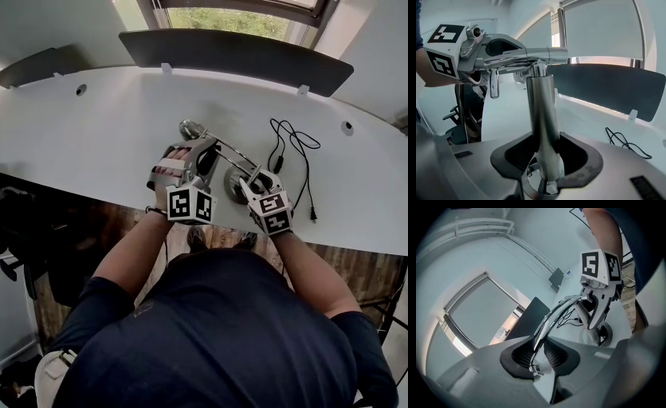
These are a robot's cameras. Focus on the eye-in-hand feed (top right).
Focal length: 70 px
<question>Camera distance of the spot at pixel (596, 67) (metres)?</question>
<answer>0.317 metres</answer>
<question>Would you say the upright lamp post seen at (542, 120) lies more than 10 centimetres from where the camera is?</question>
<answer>No</answer>
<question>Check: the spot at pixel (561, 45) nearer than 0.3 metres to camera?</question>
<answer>No</answer>
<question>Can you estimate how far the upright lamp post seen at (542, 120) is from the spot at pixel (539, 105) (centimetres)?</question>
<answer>1.5 centimetres</answer>
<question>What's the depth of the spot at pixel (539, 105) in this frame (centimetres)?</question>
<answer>6.6 centimetres</answer>
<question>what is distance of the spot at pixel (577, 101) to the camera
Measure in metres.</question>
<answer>0.488 metres</answer>
